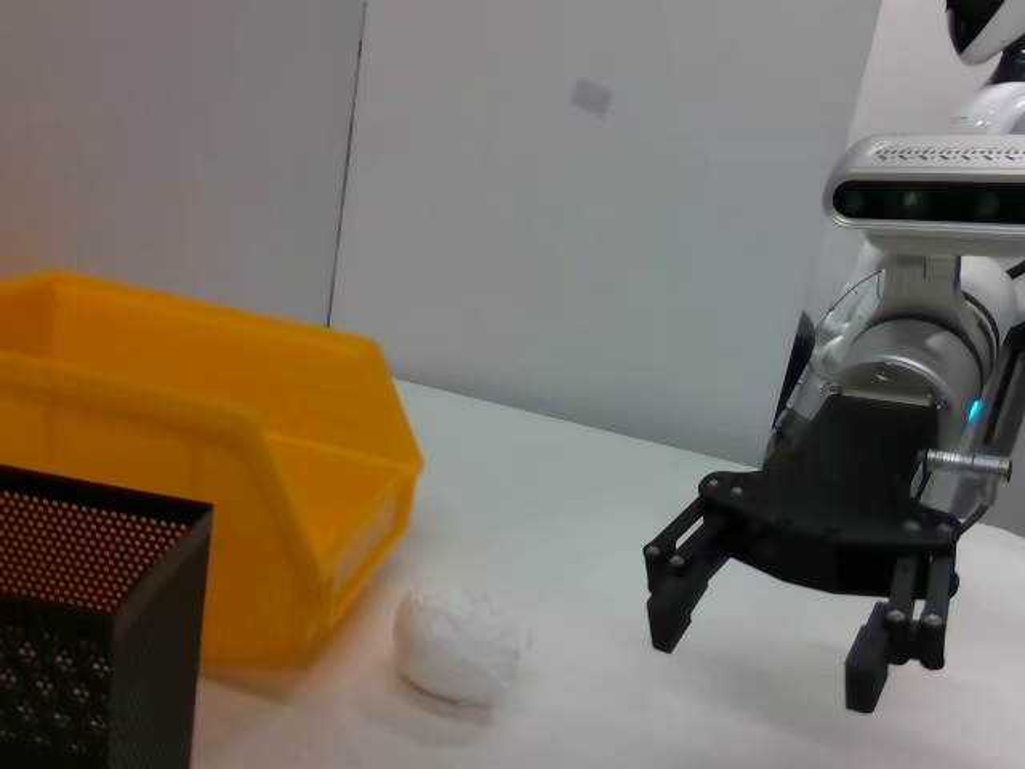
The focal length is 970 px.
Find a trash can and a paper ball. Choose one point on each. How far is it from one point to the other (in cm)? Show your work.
Trash can: pixel (209, 465), depth ≈ 38.5 cm
Paper ball: pixel (458, 640), depth ≈ 42.2 cm
Offset in the image plane ≈ 12.4 cm
Depth offset = 42.2 - 38.5 = 3.7 cm
Distance = sqrt(offset in the image plane^2 + depth offset^2) = sqrt(12.4^2 + 3.7^2) = 12.9 cm
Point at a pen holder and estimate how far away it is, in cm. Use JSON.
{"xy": [79, 640], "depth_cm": 25.0}
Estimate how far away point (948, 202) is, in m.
0.35
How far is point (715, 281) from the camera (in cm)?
81.5
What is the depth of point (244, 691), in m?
0.41
